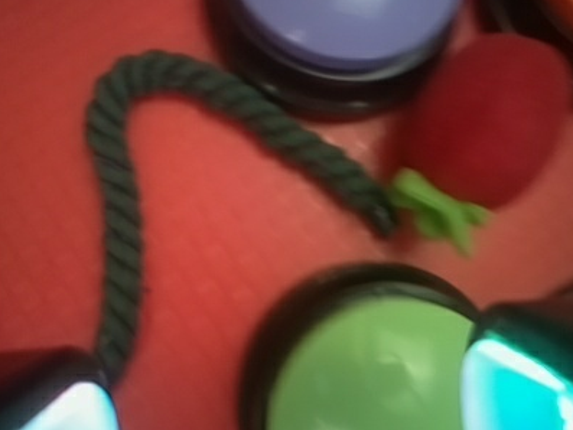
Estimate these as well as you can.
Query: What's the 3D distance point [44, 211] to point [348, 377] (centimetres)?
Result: around 11 cm
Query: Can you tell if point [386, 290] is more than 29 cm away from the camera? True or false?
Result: false
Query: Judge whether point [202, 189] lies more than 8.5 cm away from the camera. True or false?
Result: true
